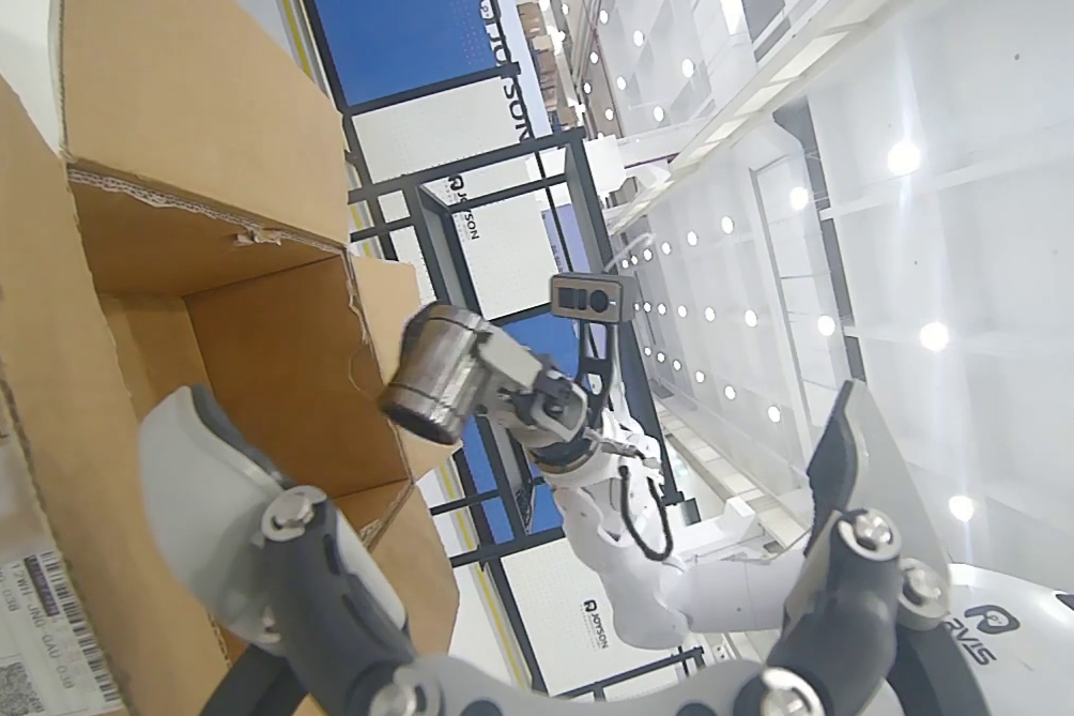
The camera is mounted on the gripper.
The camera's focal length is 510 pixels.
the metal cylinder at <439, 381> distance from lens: 29.2 cm.
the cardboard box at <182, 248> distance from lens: 31.6 cm.
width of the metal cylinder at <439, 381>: 5.1 cm.
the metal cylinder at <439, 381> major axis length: 7.7 cm.
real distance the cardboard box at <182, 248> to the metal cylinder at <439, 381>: 19.5 cm.
